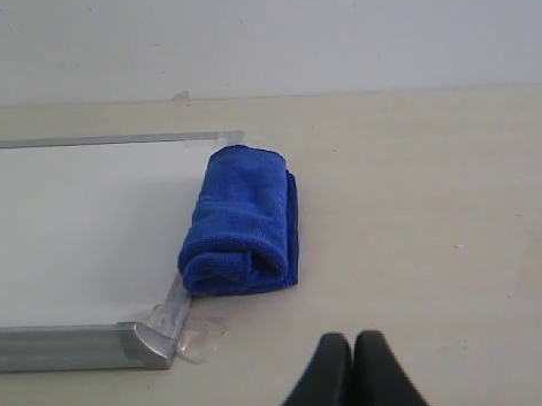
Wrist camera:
Q1. Not the length, the width: how wide is the blue cloth? Give it in m.
A1. 0.080 m

Q2. So how far away from us is the blue cloth in this picture? Give it in m.
A2. 0.374 m

